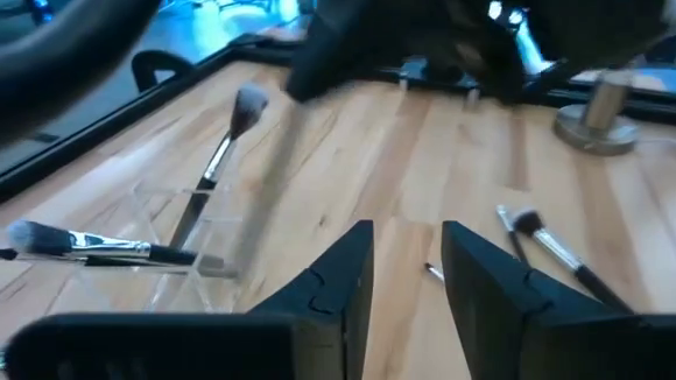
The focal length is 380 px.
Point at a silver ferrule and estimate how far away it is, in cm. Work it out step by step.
Pixel: (548, 240)
Opposite edges: (537, 231), (578, 268)
Span in pixels = √((578 − 537)² + (268 − 231)²) = 55 px
Real span ≈ 4.5 cm
Depth = focal length × real span / span in pixels = 380 × 4.5 / 55 = 31.1 cm
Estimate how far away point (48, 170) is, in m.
0.397
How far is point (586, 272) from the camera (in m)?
0.303
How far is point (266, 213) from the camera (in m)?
0.362
